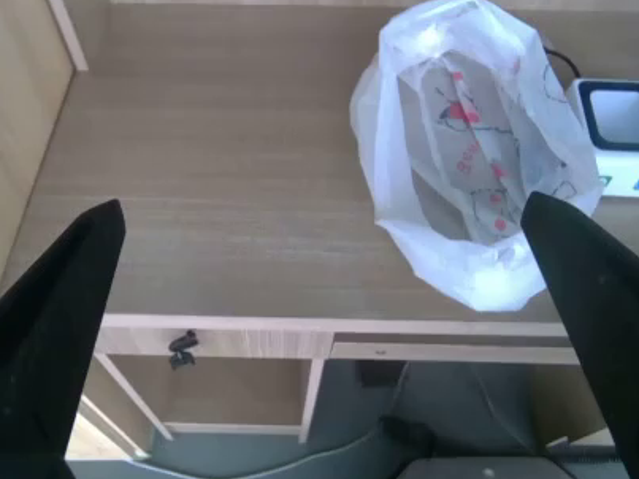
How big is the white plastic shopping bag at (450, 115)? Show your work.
Physical size ≈ 29.0 cm
Endpoints: (401, 15), (537, 291)
Size in pixels = √((537 − 401)² + (291 − 15)²) = 308 px
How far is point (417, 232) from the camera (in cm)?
41.0
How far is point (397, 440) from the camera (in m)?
1.05
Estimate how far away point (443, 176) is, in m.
0.54
